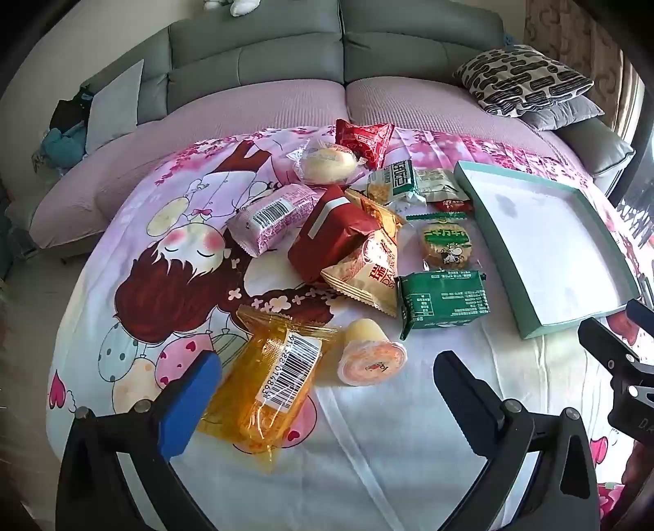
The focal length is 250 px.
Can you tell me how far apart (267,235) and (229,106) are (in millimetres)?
603

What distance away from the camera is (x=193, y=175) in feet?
1.040

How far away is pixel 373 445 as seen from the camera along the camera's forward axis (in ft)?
0.460

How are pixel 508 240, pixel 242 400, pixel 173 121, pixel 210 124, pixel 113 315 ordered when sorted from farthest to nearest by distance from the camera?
pixel 173 121, pixel 210 124, pixel 508 240, pixel 113 315, pixel 242 400

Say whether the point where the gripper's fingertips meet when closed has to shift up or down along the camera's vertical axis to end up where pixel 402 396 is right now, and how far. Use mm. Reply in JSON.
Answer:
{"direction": "down", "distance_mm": 46}

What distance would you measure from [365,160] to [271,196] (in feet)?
0.488

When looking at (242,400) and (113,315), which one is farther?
(113,315)

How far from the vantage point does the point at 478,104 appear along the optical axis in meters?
0.466

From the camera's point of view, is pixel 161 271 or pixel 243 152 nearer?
pixel 161 271

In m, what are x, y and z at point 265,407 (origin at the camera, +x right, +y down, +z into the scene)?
(-0.033, 0.069, 0.124)

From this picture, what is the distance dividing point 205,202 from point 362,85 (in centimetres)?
72.6

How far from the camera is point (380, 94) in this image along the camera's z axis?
0.524 m

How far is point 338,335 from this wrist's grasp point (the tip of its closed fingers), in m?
0.048

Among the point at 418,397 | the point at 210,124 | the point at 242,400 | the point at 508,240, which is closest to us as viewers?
the point at 242,400

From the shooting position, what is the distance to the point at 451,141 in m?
0.347

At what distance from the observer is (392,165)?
0.251 meters

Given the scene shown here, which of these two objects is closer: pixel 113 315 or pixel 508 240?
pixel 113 315

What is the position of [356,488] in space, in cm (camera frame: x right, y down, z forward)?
(2.0, 13.7, 12.3)

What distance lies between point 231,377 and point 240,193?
22.5 cm

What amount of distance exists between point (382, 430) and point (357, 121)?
1.878ft

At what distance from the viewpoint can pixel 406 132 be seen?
376mm

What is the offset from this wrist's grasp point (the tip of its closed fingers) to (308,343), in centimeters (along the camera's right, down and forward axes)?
(-1.0, 0.3, 1.7)

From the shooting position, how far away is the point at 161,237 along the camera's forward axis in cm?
24.8

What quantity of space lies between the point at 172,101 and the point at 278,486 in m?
1.285

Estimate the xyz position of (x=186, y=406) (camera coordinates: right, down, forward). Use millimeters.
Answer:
(-48, 43, 68)

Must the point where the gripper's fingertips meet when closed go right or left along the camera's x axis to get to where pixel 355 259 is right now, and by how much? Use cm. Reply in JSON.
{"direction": "right", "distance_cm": 2.2}

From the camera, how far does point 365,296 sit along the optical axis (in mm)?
191
